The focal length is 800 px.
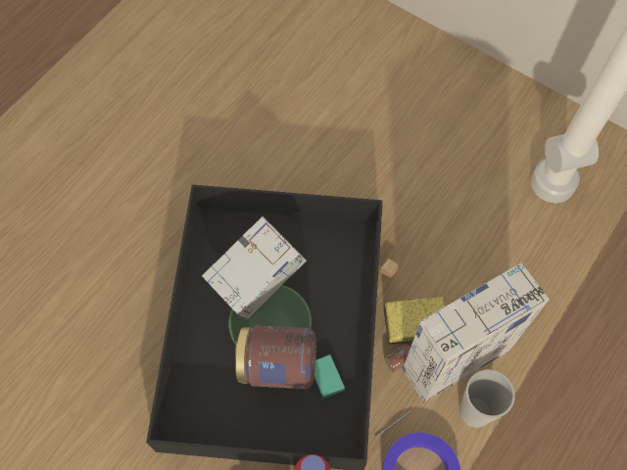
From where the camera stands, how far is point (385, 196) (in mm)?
1330

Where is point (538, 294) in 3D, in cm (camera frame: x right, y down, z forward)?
(28.6, 7.5, 101.6)

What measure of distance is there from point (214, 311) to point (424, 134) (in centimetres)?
47.6

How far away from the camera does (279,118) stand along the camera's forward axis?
1.39 metres

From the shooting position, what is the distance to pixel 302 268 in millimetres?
1271

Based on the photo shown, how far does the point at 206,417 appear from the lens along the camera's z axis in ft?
3.84

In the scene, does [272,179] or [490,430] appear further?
[272,179]

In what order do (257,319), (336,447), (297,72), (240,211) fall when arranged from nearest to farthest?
1. (336,447)
2. (257,319)
3. (240,211)
4. (297,72)

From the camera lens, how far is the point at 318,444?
1154 mm

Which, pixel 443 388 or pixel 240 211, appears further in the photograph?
pixel 240 211

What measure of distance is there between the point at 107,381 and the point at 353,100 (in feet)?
2.07

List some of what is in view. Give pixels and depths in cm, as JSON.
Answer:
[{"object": "block", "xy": [327, 377], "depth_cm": 117.8}, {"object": "box", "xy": [472, 331], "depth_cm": 99.5}]

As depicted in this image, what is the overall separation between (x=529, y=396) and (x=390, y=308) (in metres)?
0.91

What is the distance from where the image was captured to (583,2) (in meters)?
1.23

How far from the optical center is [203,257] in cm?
127.9

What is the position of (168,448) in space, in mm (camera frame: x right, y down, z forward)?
(-203, 299, 1116)

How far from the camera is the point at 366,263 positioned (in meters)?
1.27

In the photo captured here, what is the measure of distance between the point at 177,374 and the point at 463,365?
423 mm
